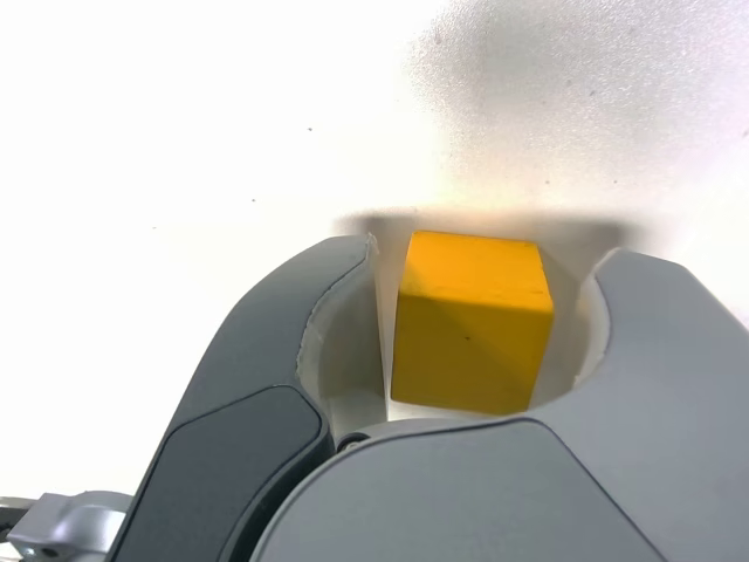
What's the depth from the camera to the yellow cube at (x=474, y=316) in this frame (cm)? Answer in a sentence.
The yellow cube at (x=474, y=316) lies at roughly 12.2 centimetres from the camera.
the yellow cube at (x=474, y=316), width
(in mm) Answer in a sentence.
To fit around the yellow cube at (x=474, y=316), the fingers should spread 40 millimetres.
